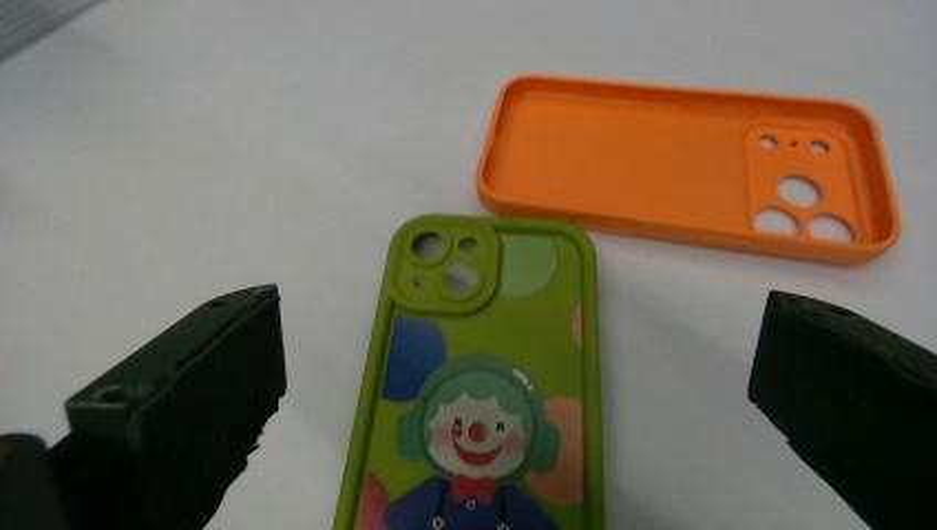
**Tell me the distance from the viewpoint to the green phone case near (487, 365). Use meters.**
That's 0.155 m.

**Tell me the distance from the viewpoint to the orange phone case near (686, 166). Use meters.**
That's 0.199 m.

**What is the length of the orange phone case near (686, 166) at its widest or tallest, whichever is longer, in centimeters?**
Around 15.6 cm long.

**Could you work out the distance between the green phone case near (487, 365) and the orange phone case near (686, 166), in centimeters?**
Straight line: 12.0 cm.

